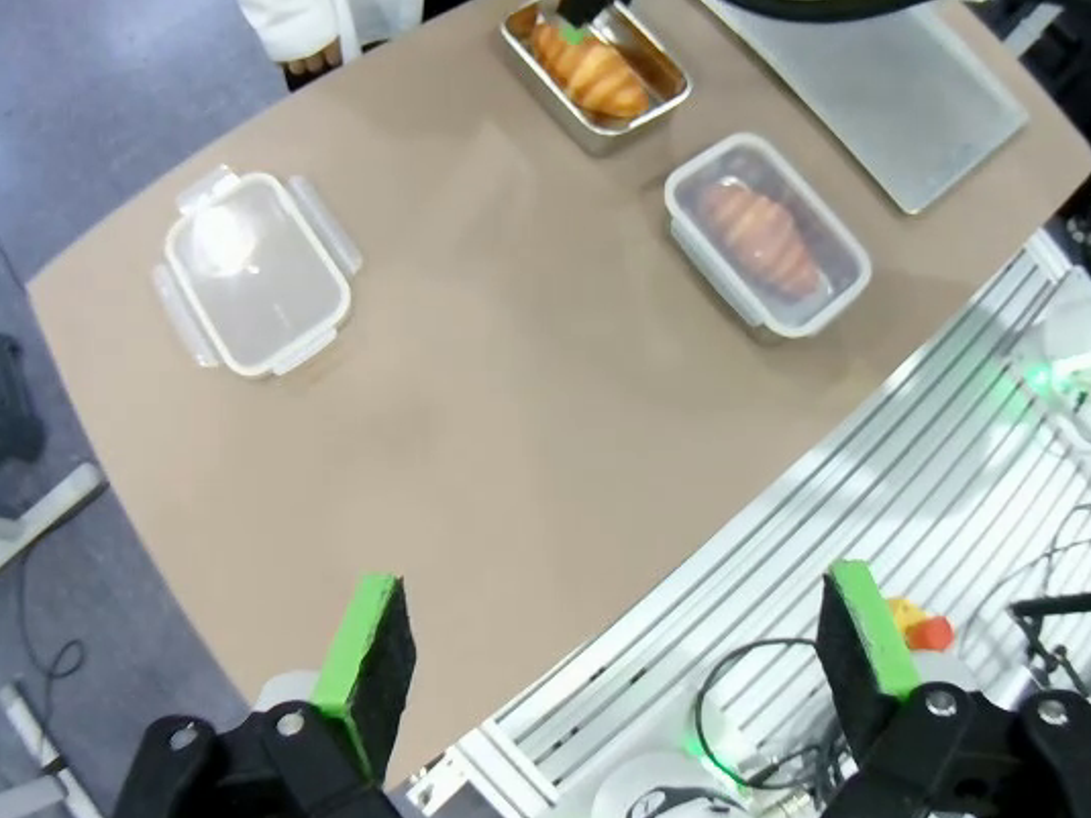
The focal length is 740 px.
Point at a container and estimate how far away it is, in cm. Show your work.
Position in the image: (745, 162)
Edges: (693, 159), (833, 316)
Apparent size = √((833 - 693)² + (316 - 159)²) = 210 px
True size ≈ 19.4 cm
Distance from the camera = focal length · true size / apparent size = 740 · 19.4 / 210 = 68.4 cm
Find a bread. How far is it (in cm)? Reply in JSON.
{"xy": [590, 70], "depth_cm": 68.9}
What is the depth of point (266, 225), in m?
0.632
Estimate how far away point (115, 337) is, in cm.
58.0
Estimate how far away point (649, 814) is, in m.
0.571
